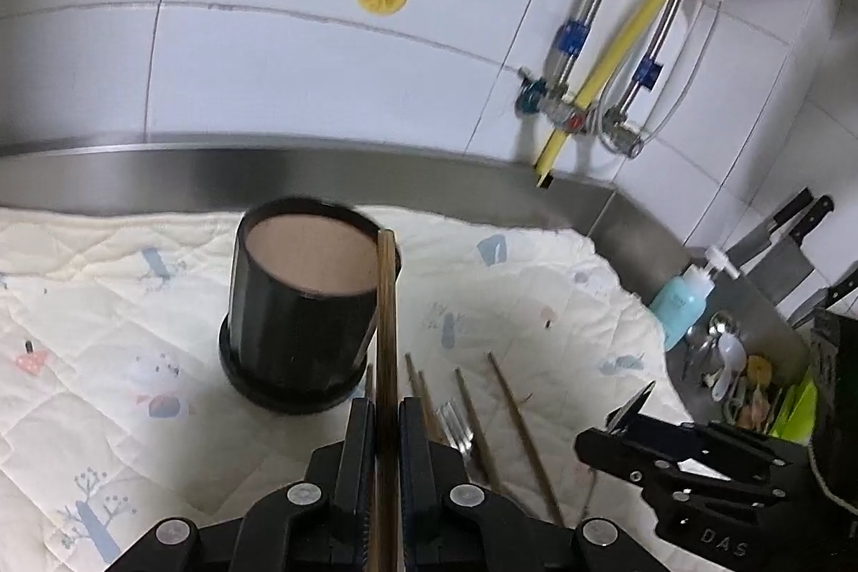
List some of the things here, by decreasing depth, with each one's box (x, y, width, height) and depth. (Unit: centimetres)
metal fork: [435, 400, 99, 115], 32.0 cm
black cylindrical container: [219, 197, 159, 217], 24.2 cm

